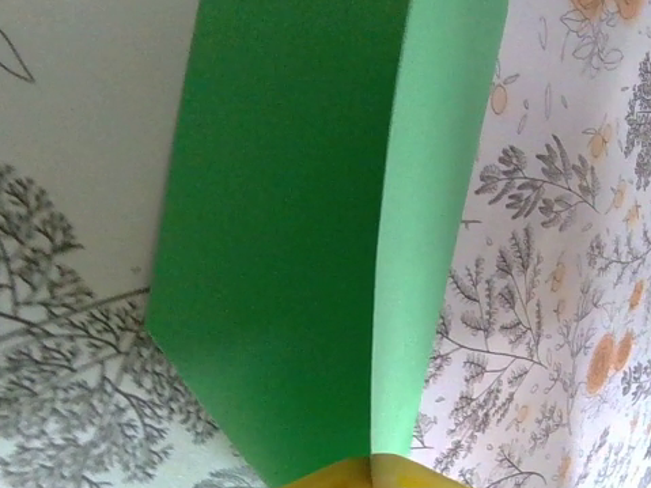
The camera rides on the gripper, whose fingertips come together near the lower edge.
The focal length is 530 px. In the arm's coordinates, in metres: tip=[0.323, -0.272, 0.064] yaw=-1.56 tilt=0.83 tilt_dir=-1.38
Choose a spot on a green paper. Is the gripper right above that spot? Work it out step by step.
Green paper: pixel (260, 309)
Spot straight below the gripper: (318, 450)
Error right in the picture ~ -0.005 m
Error up in the picture ~ 0.029 m
Picture right, in the arm's axes = (cos(yaw), sin(yaw)) = (cos(-1.56), sin(-1.56)) = (0.011, -1.000)
Picture up, in the arm's axes = (-sin(yaw), cos(yaw)) = (1.000, 0.011)
Move = error right * picture right + error up * picture up = -0.005 * (0.011, -1.000) + 0.029 * (1.000, 0.011) = (0.029, 0.005) m
Goal = tip + move = (0.323, -0.272) + (0.029, 0.005) = (0.352, -0.267) m
Length of the move = sqrt(0.029**2 + 0.005**2) = 0.029 m
Lined up (within 0.02 m)? 0.029 >= 0.02, so no
